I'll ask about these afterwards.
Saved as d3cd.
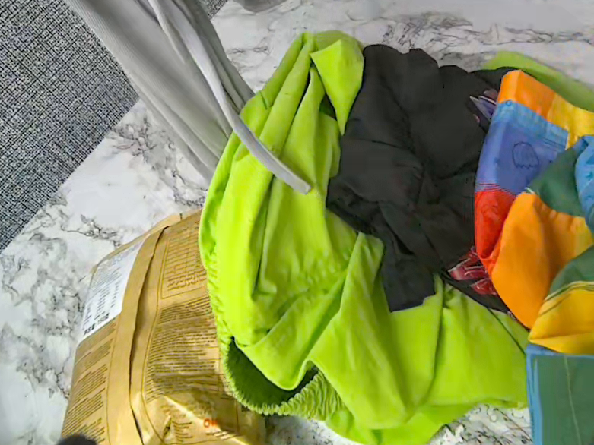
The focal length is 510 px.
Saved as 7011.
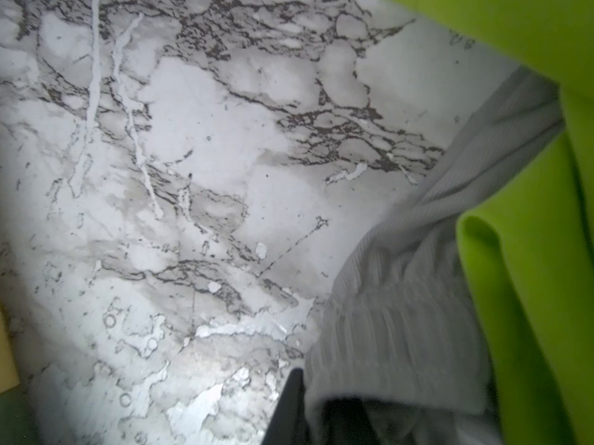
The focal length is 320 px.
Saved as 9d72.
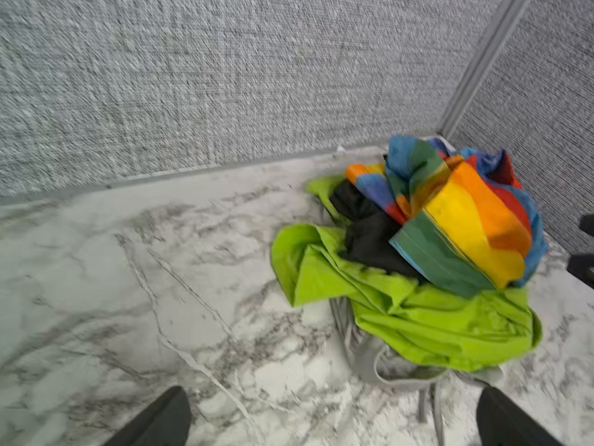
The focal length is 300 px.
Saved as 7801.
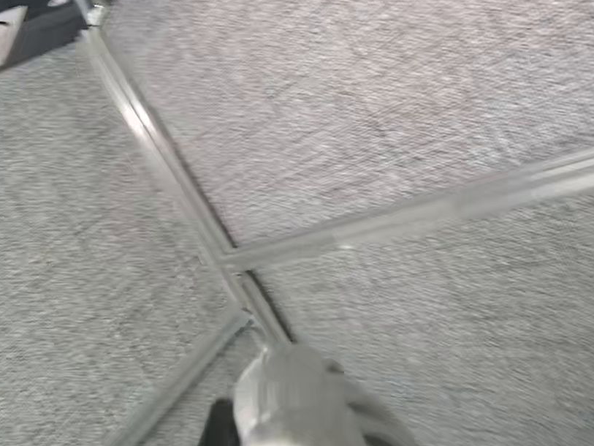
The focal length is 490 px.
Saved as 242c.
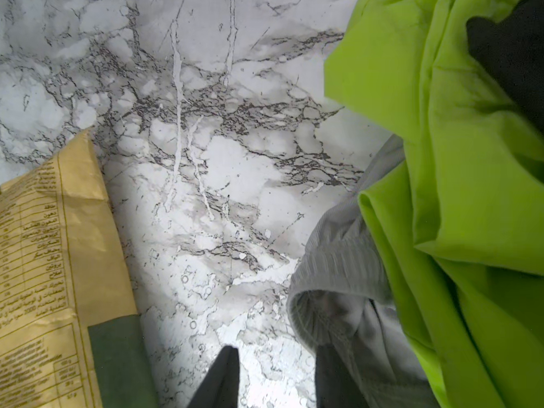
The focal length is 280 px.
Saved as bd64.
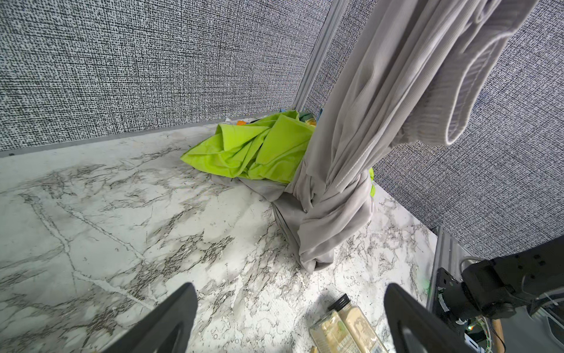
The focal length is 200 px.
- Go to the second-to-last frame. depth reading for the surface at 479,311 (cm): 9.4
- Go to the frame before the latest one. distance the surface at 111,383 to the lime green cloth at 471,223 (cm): 19.6
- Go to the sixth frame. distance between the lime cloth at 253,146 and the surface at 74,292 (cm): 33.2
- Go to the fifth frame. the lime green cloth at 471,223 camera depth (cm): 8.4
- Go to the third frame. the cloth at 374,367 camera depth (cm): 32.1
